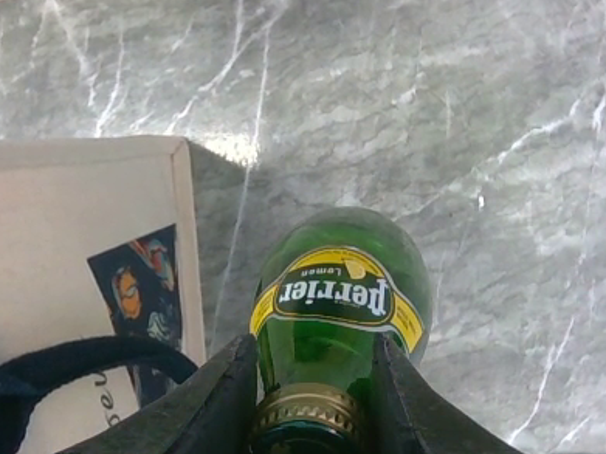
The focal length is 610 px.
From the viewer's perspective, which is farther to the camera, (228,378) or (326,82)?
(326,82)

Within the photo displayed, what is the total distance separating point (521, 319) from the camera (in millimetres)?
399

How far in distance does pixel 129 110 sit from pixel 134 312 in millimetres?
178

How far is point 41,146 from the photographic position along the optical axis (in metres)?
0.254

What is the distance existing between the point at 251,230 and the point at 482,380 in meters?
0.189

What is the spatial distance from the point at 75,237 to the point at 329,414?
0.659 ft

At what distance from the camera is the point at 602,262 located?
39.0cm

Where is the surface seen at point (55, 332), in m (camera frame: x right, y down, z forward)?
(-0.091, 0.039, 0.226)

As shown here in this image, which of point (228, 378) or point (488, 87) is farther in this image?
point (488, 87)

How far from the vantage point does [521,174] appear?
393mm

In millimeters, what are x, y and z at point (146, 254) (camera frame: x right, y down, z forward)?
(-84, 15, 332)

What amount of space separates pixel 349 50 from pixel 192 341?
8.61 inches

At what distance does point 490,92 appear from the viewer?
0.391 m

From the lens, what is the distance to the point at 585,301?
393 mm

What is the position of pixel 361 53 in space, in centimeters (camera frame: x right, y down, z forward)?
(3.8, -11.1, 40.0)

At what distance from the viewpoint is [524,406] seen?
0.403 m

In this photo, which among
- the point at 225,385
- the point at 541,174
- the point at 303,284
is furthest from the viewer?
the point at 541,174

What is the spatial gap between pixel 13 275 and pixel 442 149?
274 mm

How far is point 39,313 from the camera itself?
0.221 meters

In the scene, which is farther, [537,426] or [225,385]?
[537,426]

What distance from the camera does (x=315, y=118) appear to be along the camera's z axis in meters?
0.407

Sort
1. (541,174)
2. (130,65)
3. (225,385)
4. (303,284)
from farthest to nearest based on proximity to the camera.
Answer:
(130,65) → (541,174) → (303,284) → (225,385)

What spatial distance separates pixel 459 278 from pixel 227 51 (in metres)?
0.214
